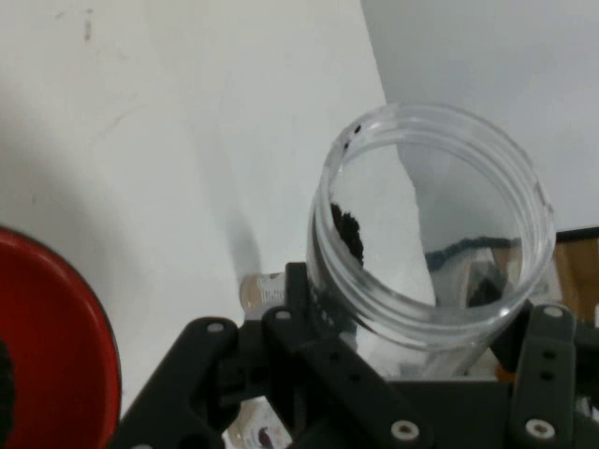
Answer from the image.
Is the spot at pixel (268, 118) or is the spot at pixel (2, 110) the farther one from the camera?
the spot at pixel (268, 118)
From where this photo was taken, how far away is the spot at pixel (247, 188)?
approximately 497 mm
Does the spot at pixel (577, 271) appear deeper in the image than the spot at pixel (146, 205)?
yes
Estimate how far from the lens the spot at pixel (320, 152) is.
approximately 610 mm
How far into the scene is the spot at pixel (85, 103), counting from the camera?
approximately 372 mm
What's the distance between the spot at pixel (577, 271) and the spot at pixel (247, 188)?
approximately 955 mm
